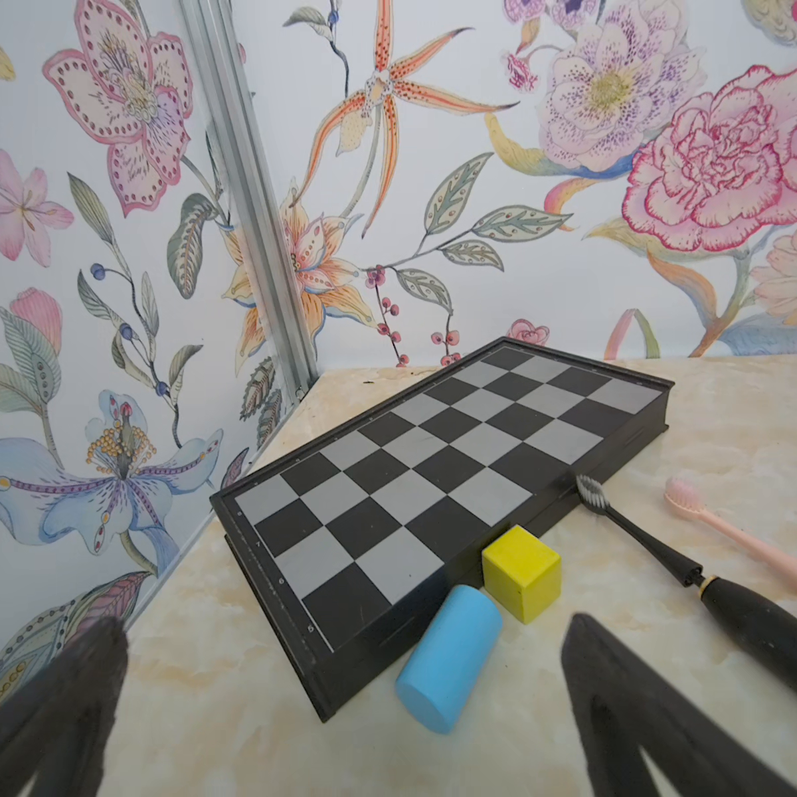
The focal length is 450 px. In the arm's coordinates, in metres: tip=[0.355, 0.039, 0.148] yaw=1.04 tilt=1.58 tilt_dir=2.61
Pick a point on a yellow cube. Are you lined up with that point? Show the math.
Yellow cube: at (519, 572)
Going straight down, the gripper lands: below the picture
Error right in the picture ≈ 0.069 m
Error up in the picture ≈ 0.103 m
Picture right, in the arm's axes = (cos(yaw), sin(yaw)) = (cos(1.04), sin(1.04)) = (0.506, 0.862)
Picture up, in the arm's axes = (-sin(yaw), cos(yaw)) = (-0.862, 0.506)
Move = error right · picture right + error up · picture up = 0.069 · (0.506, 0.862) + 0.103 · (-0.862, 0.506) = (-0.054, 0.112) m
Target = tip + move = (0.355, 0.039) + (-0.054, 0.112) = (0.301, 0.151) m
Length of the move = √((-0.054)² + 0.112²) = 0.124 m
Lined up (within 0.02 m)? 0.124 ≥ 0.02, so no
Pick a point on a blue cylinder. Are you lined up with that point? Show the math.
Blue cylinder: at (450, 658)
Going straight down, the gripper lands: below the picture
Error right in the picture ≈ 0.027 m
Error up in the picture ≈ 0.069 m
Picture right, in the arm's axes = (cos(yaw), sin(yaw)) = (cos(1.04), sin(1.04)) = (0.506, 0.862)
Picture up, in the arm's axes = (-sin(yaw), cos(yaw)) = (-0.862, 0.506)
Move = error right · picture right + error up · picture up = 0.027 · (0.506, 0.862) + 0.069 · (-0.862, 0.506) = (-0.046, 0.058) m
Target = tip + move = (0.355, 0.039) + (-0.046, 0.058) = (0.309, 0.097) m
Length of the move = √((-0.046)² + 0.058²) = 0.074 m
Lined up (within 0.02 m)? 0.074 ≥ 0.02, so no
